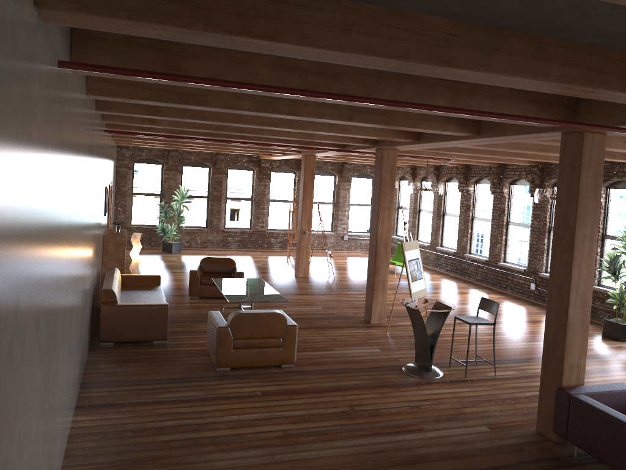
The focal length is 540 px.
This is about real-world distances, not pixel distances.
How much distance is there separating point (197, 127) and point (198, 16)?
19.4ft

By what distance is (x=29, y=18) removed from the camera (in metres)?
2.28

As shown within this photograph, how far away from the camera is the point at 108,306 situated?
24.4 ft

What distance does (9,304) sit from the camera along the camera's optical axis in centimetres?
215

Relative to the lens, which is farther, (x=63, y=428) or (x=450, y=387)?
(x=450, y=387)

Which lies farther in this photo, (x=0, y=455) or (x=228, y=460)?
(x=228, y=460)

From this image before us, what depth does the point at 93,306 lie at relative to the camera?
7.85 m

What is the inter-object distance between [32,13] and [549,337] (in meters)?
5.27

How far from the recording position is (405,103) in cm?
392

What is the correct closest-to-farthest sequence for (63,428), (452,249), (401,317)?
(63,428), (401,317), (452,249)

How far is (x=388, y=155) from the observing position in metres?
9.42

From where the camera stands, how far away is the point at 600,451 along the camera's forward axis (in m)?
4.74

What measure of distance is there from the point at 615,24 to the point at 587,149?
101 inches

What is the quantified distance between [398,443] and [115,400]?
2967 mm

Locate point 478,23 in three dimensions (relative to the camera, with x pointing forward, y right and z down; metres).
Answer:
(3.07, 0.94, -1.06)

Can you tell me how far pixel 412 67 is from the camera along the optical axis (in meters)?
3.09

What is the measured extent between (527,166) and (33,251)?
1208 centimetres

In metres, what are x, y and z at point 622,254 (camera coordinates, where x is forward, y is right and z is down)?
(10.47, 5.99, 0.87)

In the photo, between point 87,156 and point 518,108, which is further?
point 87,156

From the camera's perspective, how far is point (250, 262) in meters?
15.7

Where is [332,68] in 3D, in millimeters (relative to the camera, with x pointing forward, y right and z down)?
(4359, 155, -1139)

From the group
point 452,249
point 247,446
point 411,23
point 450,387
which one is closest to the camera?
point 411,23

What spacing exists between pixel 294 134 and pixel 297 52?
19.5 feet
